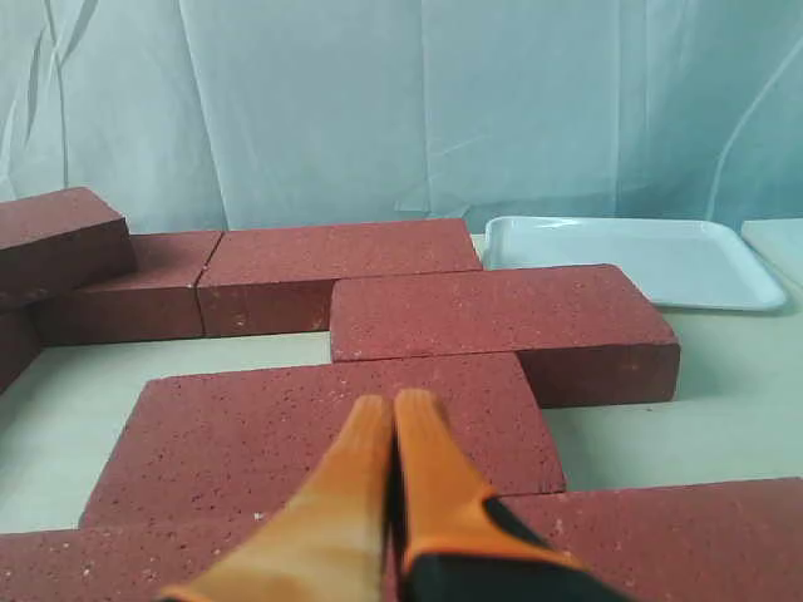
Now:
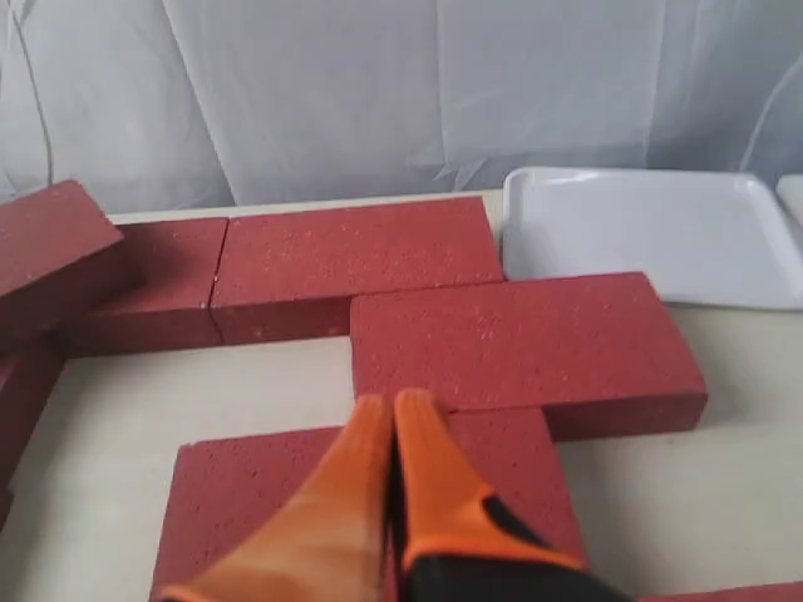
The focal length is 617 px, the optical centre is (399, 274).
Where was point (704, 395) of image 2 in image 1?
[676, 349]
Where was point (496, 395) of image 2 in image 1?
[471, 345]
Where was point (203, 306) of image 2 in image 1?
[190, 286]
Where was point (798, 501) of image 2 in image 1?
[783, 452]
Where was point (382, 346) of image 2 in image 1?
[361, 312]
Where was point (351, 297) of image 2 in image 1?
[335, 281]
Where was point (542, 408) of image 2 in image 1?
[516, 352]
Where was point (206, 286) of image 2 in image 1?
[194, 273]
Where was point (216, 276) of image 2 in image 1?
[205, 267]
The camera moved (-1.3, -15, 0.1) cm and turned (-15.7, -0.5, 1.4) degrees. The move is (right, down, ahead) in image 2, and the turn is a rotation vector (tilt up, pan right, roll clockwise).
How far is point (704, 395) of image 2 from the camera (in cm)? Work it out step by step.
Match in image 1: (676, 349)
Lens distortion: small
Corrected for the turn = (676, 349) rotated by (15.7, 0.5, -1.4) degrees = (684, 172)
Disparity in y = 172 − 395 = -223 px
Pixels from centre = 172 − 274 = -102 px
Depth = (focal length × move down − pixels from centre × move ahead) ÷ disparity = (617 × (-15) − (-102) × 0.1) ÷ (-223) = (-9255 − (-10.2)) ÷ (-223) = -9244.8 ÷ (-223) = 41.5 cm
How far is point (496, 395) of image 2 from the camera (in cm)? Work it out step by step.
Match in image 1: (471, 345)
Lens distortion: small
Corrected for the turn = (471, 345) rotated by (15.7, 0.5, -1.4) degrees = (477, 173)
Disparity in y = 173 − 395 = -222 px
Pixels from centre = 173 − 274 = -101 px
Depth = (focal length × move down − pixels from centre × move ahead) ÷ disparity = (617 × (-15) − (-101) × 0.1) ÷ (-222) = (-9255 − (-10.1)) ÷ (-222) = -9244.9 ÷ (-222) = 41.6 cm
